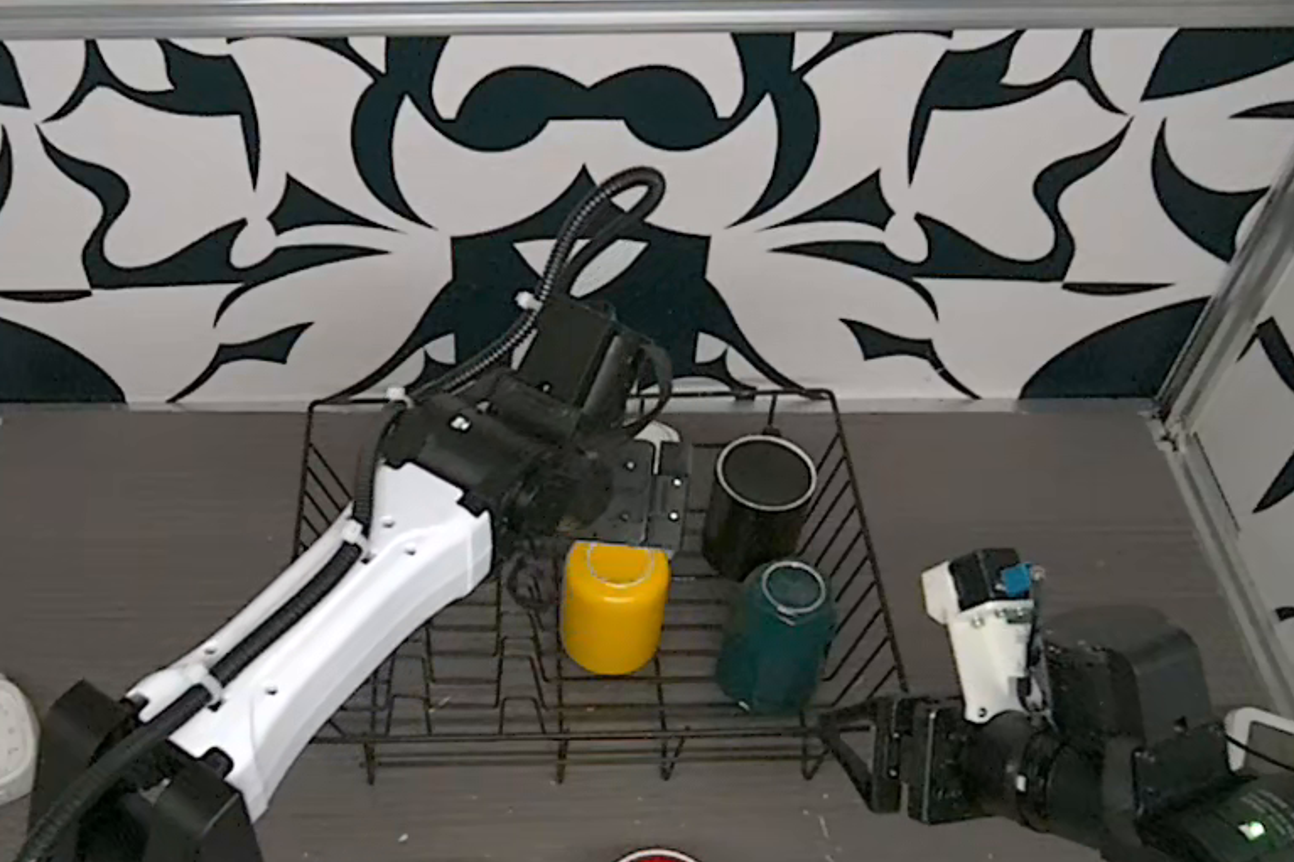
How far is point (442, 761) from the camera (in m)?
0.993
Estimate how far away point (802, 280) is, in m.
1.175
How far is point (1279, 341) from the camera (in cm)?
113.5
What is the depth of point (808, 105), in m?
1.043
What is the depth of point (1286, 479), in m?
1.132
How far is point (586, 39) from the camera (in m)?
0.994
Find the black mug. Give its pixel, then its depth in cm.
(765, 486), 101.8 cm
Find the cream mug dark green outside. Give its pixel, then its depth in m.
(783, 609), 0.921 m
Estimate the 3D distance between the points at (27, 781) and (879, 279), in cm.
90.7
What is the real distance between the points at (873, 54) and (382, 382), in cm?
53.8
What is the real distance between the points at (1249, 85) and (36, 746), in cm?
102.5
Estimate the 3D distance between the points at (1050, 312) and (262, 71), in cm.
74.2
